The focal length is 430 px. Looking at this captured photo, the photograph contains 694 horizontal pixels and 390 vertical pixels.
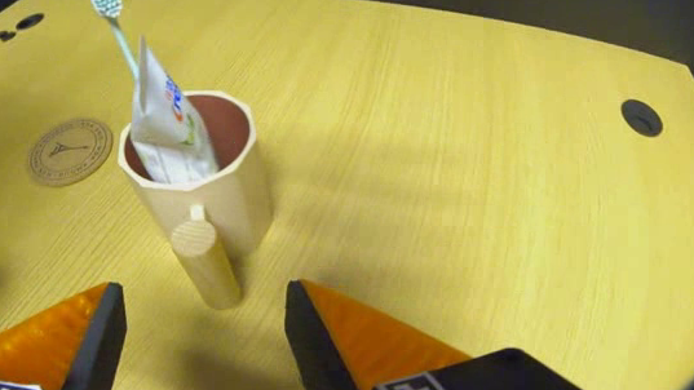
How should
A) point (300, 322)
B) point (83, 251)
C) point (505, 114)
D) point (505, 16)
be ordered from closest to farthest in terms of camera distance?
point (300, 322)
point (83, 251)
point (505, 114)
point (505, 16)

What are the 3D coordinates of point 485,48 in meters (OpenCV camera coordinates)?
(0.158, -0.160, 0.406)

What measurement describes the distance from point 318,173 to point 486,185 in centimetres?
12.8

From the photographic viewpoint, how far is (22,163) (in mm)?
299

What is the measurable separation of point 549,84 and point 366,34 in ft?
0.686

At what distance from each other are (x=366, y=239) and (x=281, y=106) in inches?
6.25

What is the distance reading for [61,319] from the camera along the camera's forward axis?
0.103m

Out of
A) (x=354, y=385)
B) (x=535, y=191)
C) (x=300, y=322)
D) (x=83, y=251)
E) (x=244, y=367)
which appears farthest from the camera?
(x=535, y=191)

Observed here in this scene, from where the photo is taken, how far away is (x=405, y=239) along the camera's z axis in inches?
10.87

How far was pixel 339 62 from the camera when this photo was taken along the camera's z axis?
0.389 m

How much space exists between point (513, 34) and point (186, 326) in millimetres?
452

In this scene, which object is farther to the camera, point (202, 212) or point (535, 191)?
point (535, 191)

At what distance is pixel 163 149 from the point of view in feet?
0.543

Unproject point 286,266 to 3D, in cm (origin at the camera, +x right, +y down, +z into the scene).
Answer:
(-3.6, 5.2, 26.2)

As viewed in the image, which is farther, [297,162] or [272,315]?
[297,162]

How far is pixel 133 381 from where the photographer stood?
20.4cm

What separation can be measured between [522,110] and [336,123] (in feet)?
0.569

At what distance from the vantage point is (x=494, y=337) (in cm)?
23.4

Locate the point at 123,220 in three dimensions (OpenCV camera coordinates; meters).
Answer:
(-0.159, 0.027, 0.274)

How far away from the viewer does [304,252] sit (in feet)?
0.881

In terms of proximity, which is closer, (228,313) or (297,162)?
(228,313)

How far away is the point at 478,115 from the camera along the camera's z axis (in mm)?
346

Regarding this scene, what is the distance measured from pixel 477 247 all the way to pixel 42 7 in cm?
77.0
